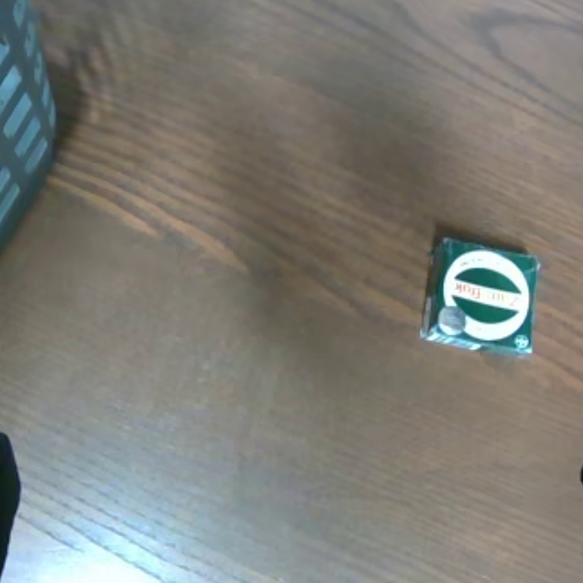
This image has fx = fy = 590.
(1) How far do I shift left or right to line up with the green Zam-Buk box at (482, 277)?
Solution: right: 11.6 cm
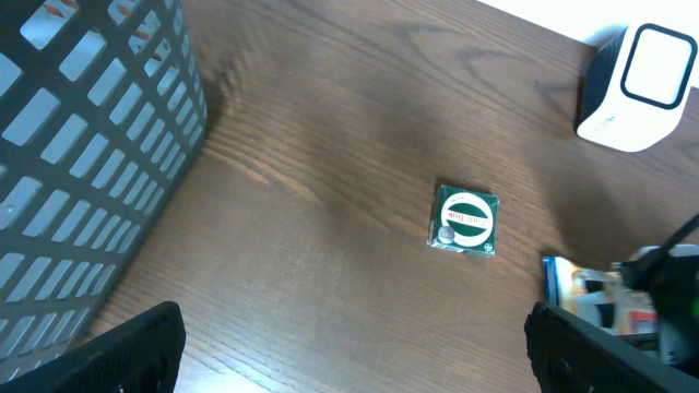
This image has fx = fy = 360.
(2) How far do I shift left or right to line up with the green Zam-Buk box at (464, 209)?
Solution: right: 11.7 cm
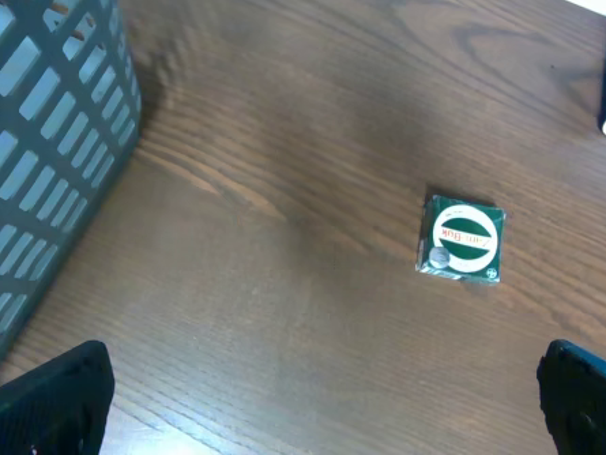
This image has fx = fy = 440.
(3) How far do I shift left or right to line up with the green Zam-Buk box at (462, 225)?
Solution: right: 11.6 cm
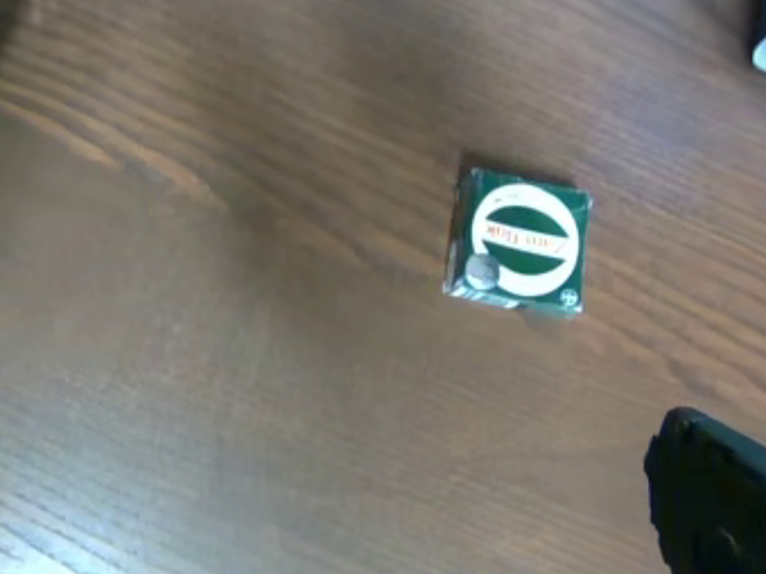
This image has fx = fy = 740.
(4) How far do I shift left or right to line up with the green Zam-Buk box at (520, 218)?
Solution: right: 11.6 cm
